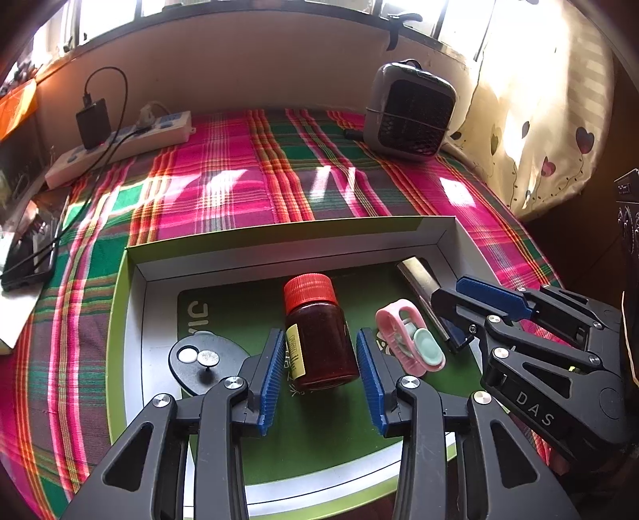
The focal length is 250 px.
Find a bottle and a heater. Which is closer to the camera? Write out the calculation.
Bottle: pixel (319, 332), depth ≈ 10.9 cm
Heater: pixel (411, 112), depth ≈ 24.9 cm
Comparison: 10.9 < 24.9
Answer: bottle
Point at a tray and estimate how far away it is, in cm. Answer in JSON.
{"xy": [288, 244], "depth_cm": 15.2}
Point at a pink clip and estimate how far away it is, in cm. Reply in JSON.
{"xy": [407, 336], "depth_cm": 12.7}
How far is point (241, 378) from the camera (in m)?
0.080
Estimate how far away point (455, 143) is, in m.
0.409
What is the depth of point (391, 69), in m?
0.215
